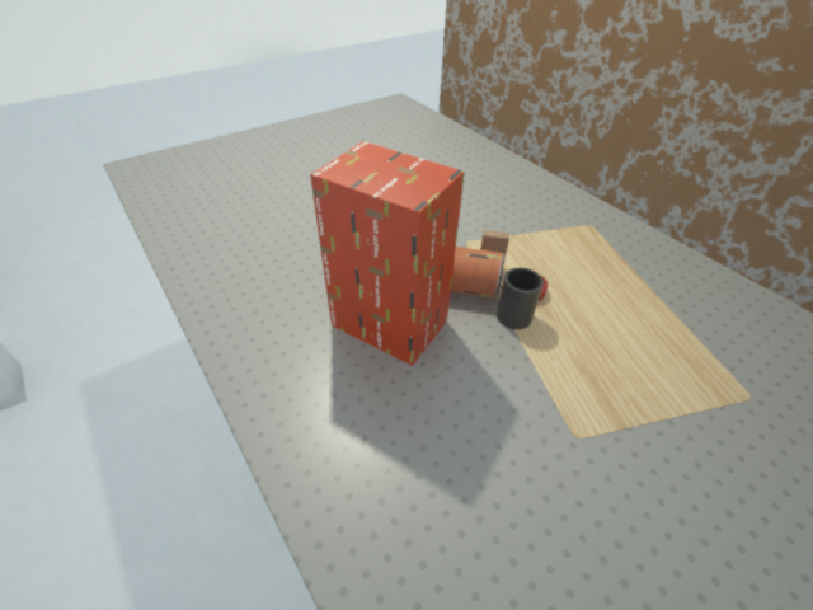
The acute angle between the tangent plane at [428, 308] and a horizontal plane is 90 degrees.
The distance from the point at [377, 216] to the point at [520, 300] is 26.4 centimeters.
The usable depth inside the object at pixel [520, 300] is 7.5 centimeters.
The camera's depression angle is 44 degrees.
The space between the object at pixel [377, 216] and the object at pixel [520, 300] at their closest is 7.9 centimeters.
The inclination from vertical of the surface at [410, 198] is 90 degrees.
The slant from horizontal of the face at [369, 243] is 90 degrees.
